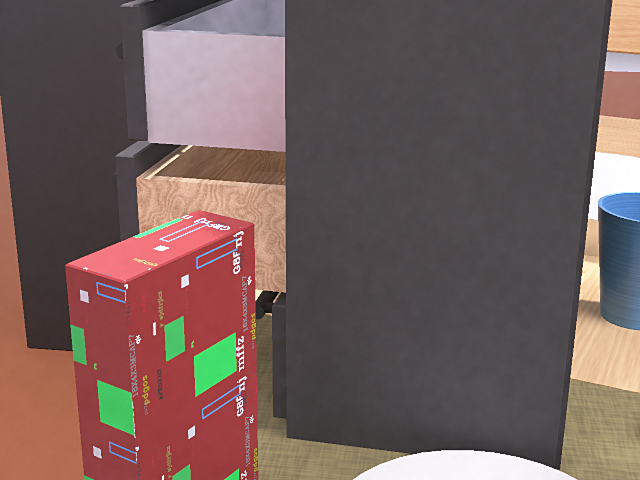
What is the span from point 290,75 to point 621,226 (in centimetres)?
33.3

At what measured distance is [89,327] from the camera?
0.45 metres

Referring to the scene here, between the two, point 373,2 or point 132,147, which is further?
point 132,147

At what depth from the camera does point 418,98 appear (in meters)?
0.53

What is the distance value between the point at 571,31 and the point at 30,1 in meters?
1.53

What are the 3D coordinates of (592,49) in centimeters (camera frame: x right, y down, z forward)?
(14.1, -9.8, 50.5)

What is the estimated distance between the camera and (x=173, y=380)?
0.47 meters

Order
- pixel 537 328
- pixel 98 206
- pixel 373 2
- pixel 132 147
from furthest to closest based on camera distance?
1. pixel 98 206
2. pixel 132 147
3. pixel 537 328
4. pixel 373 2

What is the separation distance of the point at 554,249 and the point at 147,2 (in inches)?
10.82

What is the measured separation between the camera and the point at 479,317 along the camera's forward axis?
0.57 metres

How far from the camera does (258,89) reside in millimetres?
564

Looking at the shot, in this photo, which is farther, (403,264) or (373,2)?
(403,264)

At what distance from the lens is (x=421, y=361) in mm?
588

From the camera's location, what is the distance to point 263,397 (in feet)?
2.22

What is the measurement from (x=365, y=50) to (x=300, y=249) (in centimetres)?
12.5

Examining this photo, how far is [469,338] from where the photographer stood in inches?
22.68

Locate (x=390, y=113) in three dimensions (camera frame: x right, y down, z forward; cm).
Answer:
(3.9, -7.0, 54.0)

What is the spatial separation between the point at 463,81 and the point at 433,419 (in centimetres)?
20.9

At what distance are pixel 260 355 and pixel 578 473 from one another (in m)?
0.25

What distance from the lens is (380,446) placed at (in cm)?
61.5

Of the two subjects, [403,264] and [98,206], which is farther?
[98,206]

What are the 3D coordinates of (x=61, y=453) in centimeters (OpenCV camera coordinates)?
(-45.7, 37.8, 172.9)

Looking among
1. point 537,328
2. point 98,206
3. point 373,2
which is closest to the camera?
point 373,2
